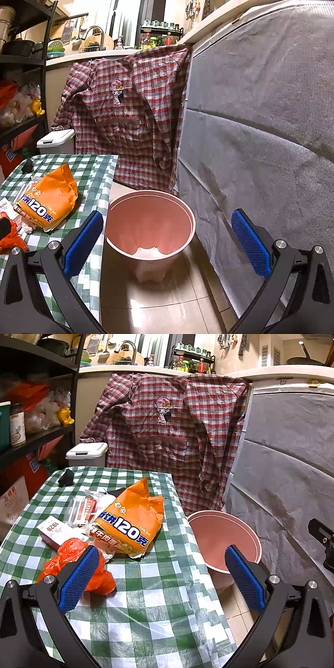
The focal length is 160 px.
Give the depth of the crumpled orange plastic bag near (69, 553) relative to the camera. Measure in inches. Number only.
6.7

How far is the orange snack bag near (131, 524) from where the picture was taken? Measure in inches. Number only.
10.9

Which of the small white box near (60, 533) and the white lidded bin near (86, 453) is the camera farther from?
white lidded bin

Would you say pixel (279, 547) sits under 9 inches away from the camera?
No

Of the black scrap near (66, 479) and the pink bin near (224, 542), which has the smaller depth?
black scrap

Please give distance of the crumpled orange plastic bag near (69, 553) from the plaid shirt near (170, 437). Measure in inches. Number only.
28.7

